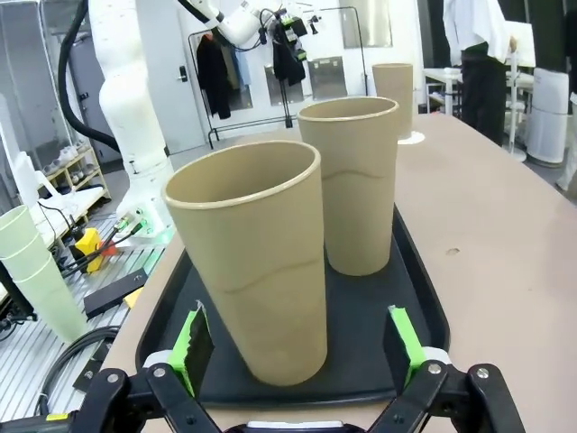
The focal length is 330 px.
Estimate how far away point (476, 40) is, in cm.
156.1
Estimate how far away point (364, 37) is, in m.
3.368
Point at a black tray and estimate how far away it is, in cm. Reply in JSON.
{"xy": [355, 374], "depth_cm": 22.1}
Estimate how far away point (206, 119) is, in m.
3.773
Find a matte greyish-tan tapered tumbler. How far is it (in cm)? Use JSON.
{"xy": [353, 131], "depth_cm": 23.0}
